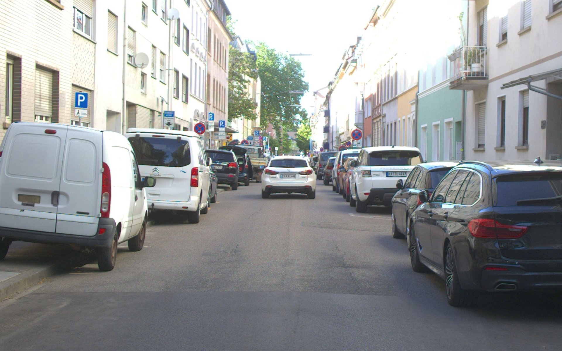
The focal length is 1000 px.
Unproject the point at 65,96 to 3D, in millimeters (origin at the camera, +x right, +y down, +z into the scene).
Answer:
(-5410, -1894, 25414)

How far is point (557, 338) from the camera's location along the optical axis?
8.85 meters

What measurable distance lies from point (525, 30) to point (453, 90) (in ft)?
41.9

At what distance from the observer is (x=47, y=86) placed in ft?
78.3

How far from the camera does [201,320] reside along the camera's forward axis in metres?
9.06

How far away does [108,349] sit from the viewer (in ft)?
25.9

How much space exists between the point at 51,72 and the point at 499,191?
16720mm

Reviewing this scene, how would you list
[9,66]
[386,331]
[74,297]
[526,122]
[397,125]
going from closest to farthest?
[386,331]
[74,297]
[9,66]
[526,122]
[397,125]

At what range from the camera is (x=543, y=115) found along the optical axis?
78.9 feet

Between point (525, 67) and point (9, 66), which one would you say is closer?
point (9, 66)

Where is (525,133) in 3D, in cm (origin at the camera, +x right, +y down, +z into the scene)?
(639, -100, 2597)

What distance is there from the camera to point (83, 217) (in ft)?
40.2

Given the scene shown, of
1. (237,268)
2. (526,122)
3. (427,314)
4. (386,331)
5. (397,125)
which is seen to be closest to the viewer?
(386,331)

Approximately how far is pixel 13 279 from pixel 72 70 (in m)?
15.2

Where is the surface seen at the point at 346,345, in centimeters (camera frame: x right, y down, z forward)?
(54, 140, 813)

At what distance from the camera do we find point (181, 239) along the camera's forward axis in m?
17.3

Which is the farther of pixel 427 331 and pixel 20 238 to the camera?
pixel 20 238

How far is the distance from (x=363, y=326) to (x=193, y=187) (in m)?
12.4

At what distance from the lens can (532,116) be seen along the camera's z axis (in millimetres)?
25796

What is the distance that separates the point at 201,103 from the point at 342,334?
5279 cm

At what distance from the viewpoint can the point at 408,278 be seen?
1249 cm

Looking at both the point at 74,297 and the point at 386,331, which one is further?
the point at 74,297

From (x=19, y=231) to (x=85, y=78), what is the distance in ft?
54.9
